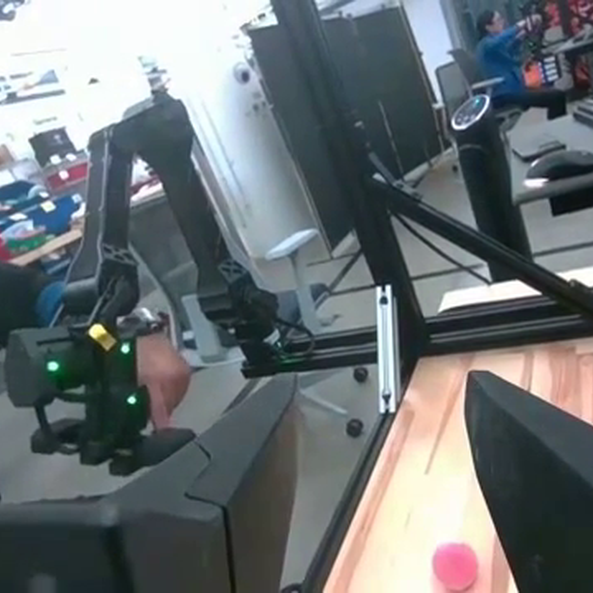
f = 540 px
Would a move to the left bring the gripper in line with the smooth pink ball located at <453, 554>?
no
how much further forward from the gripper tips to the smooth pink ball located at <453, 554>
Ignoring sideways offset, the smooth pink ball located at <453, 554> is ahead of the fingertips along the tool axis by 19.7 cm.
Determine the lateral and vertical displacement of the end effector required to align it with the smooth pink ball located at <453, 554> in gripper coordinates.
The in-plane displacement from the gripper axis to the smooth pink ball located at <453, 554> amounts to 7.6 cm right and 24.9 cm down.
